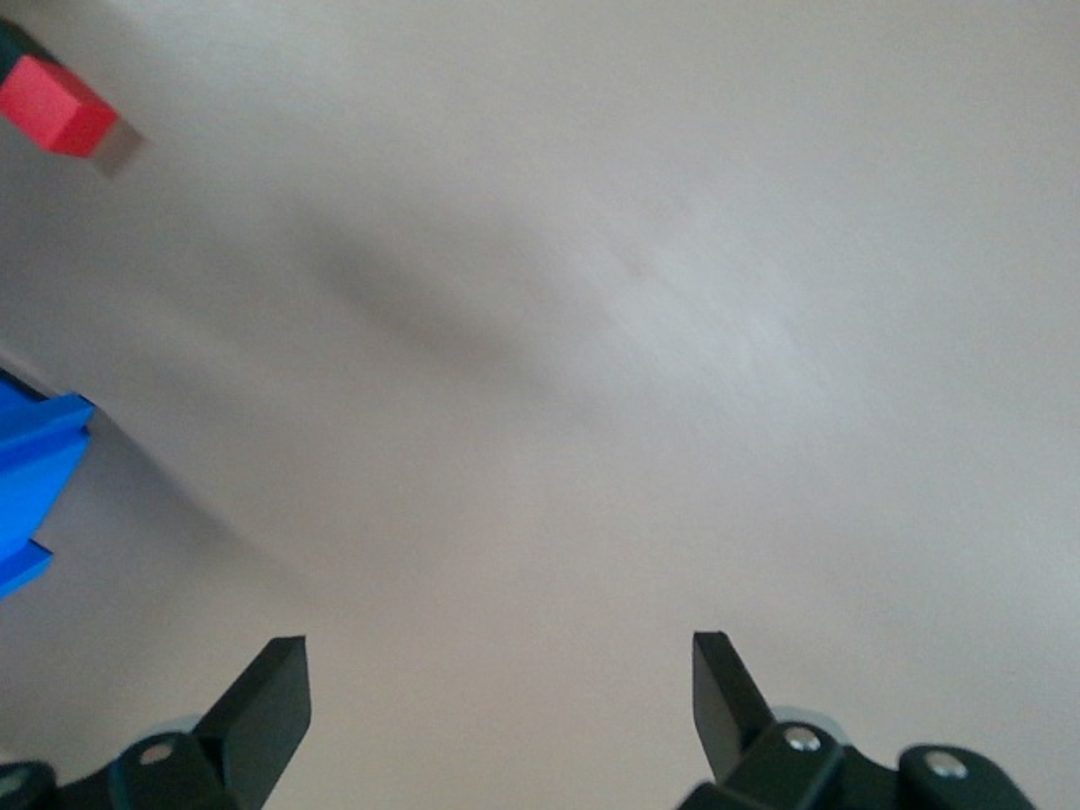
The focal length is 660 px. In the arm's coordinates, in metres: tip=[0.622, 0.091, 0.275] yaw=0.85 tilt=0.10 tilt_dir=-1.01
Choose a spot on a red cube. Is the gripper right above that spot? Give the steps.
Red cube: at (56, 105)
Going straight down, the gripper lands at: (535, 409)
Error right in the image ~ -0.264 m
Error up in the image ~ 0.185 m
Image right, in the arm's axes = (cos(yaw), sin(yaw)) = (cos(0.85), sin(0.85)) = (0.660, 0.751)
Image up, in the arm's axes = (-sin(yaw), cos(yaw)) = (-0.751, 0.660)
Move = error right * image right + error up * image up = -0.264 * (0.660, 0.751) + 0.185 * (-0.751, 0.660) = (-0.313, -0.076) m
Target = tip + move = (0.622, 0.091) + (-0.313, -0.076) = (0.309, 0.015) m
Length of the move = sqrt((-0.313)**2 + (-0.076)**2) = 0.322 m
Lined up (within 0.02 m)? 0.322 >= 0.02, so no
